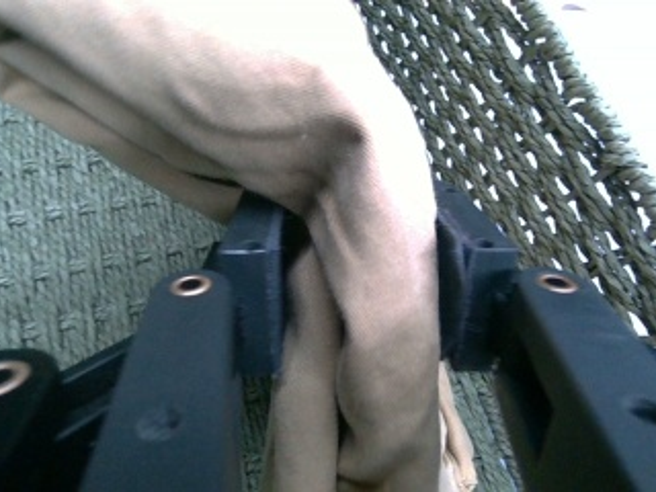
Question: Estimate the camera's range to the tan cloth at (x=374, y=298). Give it in m. Answer in a sentence. Answer "null" if you can't see it.
Answer: The tan cloth at (x=374, y=298) lies at roughly 0.082m from the camera.

Question: the depth at pixel (x=23, y=115)? Give it in m. Answer in a sentence.
Answer: The depth of pixel (x=23, y=115) is 0.200m.

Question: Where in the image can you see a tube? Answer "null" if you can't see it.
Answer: null

